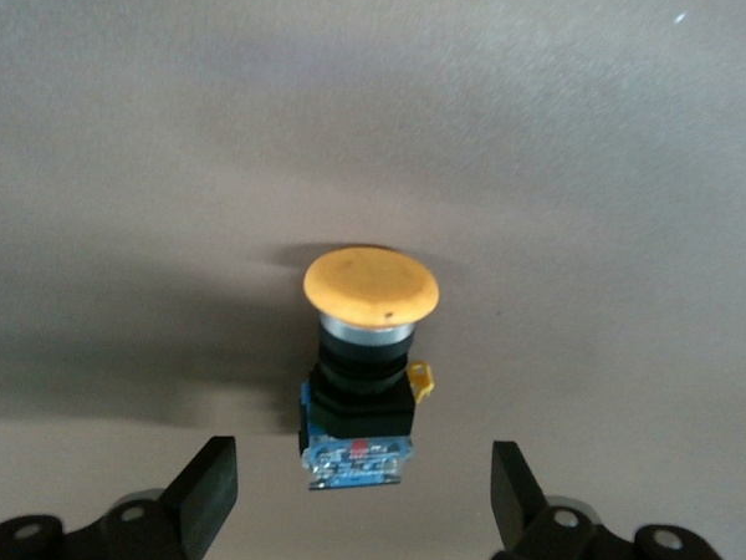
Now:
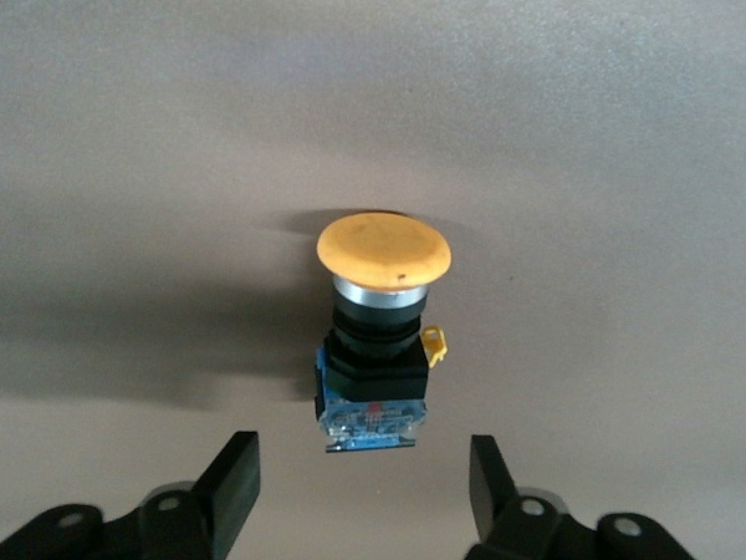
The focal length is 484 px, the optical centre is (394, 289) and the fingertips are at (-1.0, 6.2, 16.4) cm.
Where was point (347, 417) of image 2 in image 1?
[332, 454]
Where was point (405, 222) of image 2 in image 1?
[393, 257]
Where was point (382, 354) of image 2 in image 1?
[367, 390]
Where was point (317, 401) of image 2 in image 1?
[301, 436]
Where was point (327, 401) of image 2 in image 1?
[311, 437]
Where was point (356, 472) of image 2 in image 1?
[339, 510]
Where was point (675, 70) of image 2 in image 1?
[659, 113]
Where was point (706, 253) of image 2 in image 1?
[690, 289]
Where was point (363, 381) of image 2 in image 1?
[348, 418]
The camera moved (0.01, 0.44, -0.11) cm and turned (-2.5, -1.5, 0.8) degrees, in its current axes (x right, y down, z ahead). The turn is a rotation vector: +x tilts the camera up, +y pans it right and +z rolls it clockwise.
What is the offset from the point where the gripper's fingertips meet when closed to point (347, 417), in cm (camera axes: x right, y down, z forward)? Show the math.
Match in image 1: (332, 454)
Lens distortion: small
Without the rotation = (332, 454) rotated by (2.5, 1.5, -0.8) degrees = (348, 431)
Shift in y = 431 - 417 = 14 px
Pixels from centre = 431 - 289 = 142 px
Depth = (focal length · move down - pixels from centre · move ahead) / shift = (484 · 0.44 - 142 · (-0.11)) / 14 = (212.96 - (-15.62)) / 14 = 228.58 / 14 = 16.3 cm
Right of the camera = (x - centre x) · depth / focal length = (347 - 394) · 16.3 / 484 = -1.6 cm
Down from the camera = (y - centre y) · depth / focal length = (417 - 289) · 16.3 / 484 = 4.3 cm
Offset = (right, down, depth) - fingertips = (-1.6, 4.3, 16.3) - (-1.0, 6.2, 16.4) = (-0.6, -1.9, -0.1) cm
Between the fingers? no
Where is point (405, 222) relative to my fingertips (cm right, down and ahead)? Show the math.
Match in image 1: (393, 257)
Lens distortion: small
Without the rotation = (393, 257) rotated by (2.5, 1.5, -0.8) degrees = (405, 236)
Shift in y = 236 - 222 = 14 px
Pixels from centre = 236 - 289 = -53 px
Depth = (focal length · move down - pixels from centre · move ahead) / shift = (484 · 0.44 - (-53) · (-0.11)) / 14 = (212.96 - 5.83) / 14 = 207.13 / 14 = 14.8 cm
Right of the camera = (x - centre x) · depth / focal length = (405 - 394) · 14.8 / 484 = 0.3 cm
Down from the camera = (y - centre y) · depth / focal length = (222 - 289) · 14.8 / 484 = -2.0 cm
Offset = (right, down, depth) - fingertips = (0.3, -2.0, 14.8) - (-1.0, 6.2, 16.4) = (1.3, -8.2, -1.6) cm
Between the fingers? no
